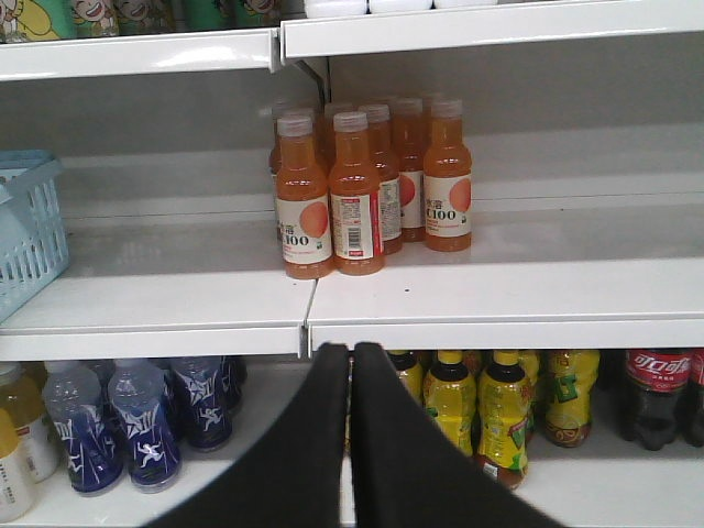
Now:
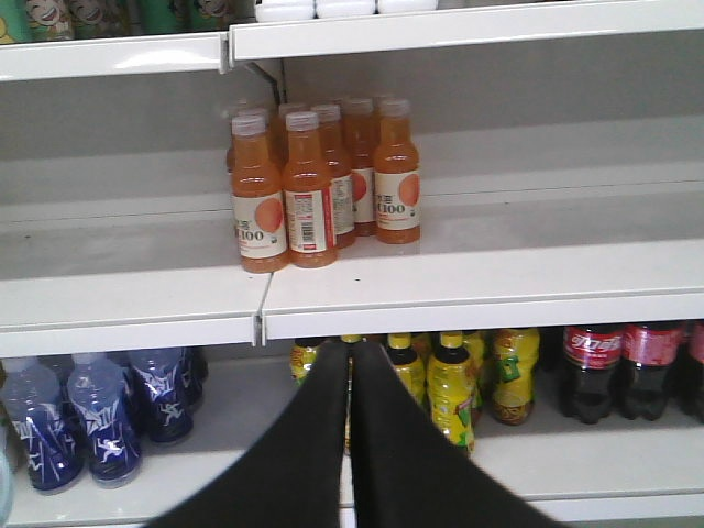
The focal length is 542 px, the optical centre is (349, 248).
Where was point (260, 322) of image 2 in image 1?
[305, 333]
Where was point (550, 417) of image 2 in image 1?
[609, 441]
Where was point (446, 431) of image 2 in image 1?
[496, 453]
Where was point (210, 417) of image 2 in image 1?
[249, 423]
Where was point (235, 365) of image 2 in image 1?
[275, 369]
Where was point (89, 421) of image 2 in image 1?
[129, 425]
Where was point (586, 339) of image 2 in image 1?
[651, 359]
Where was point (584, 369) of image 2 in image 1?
[648, 391]
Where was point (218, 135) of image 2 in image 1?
[262, 135]
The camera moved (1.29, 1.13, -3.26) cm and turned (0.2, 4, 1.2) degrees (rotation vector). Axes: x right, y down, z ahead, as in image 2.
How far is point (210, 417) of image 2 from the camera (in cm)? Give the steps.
Match in image 1: (249, 423)
Lens distortion: small
Without the rotation = (249, 423) rotated by (-0.2, -4, -1.2) degrees = (213, 430)
Parallax in y = 430 − 417 = 13 px
Pixels from centre = 430 − 248 = 182 px
Depth = (focal length × move down − pixels from centre × move ahead) ÷ parallax = (542 × 1.13 − 182 × (-3.26)) ÷ 13 = (612.46 − (-593.32)) ÷ 13 = 1205.78 ÷ 13 = 92.8 cm
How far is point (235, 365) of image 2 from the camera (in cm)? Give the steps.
Match in image 1: (275, 369)
Lens distortion: small
Without the rotation = (275, 369) rotated by (-0.2, -4, -1.2) degrees = (239, 374)
Parallax in y = 374 − 365 = 9 px, too small to triangulate
Depth ≈ 103.1 cm
